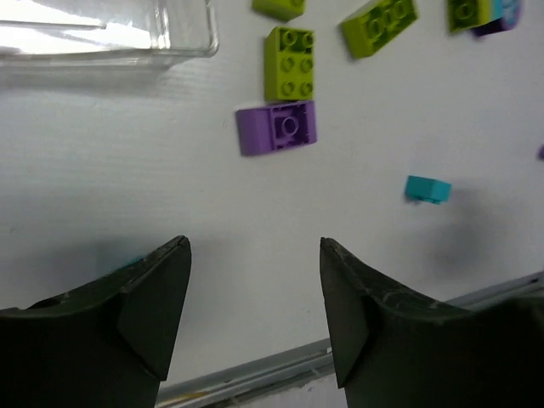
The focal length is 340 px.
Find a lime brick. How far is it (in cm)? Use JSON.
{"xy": [287, 46], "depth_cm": 22.8}
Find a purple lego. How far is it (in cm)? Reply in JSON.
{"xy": [273, 127], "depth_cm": 23.2}
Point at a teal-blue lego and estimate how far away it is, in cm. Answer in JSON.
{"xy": [429, 190], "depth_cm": 33.2}
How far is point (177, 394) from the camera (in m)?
0.265
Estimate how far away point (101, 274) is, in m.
0.216
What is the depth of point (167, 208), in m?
0.229
